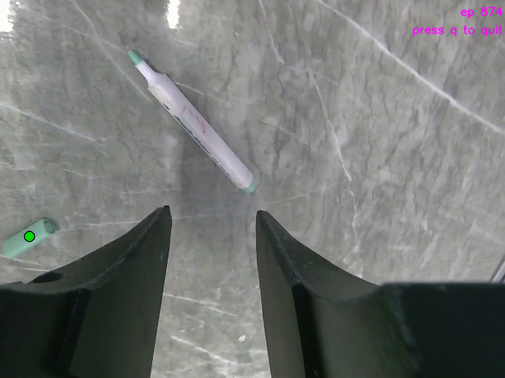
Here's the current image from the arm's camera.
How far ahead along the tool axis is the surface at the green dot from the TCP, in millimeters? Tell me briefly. Close to 20 mm.
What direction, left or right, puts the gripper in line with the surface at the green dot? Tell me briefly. That's left.
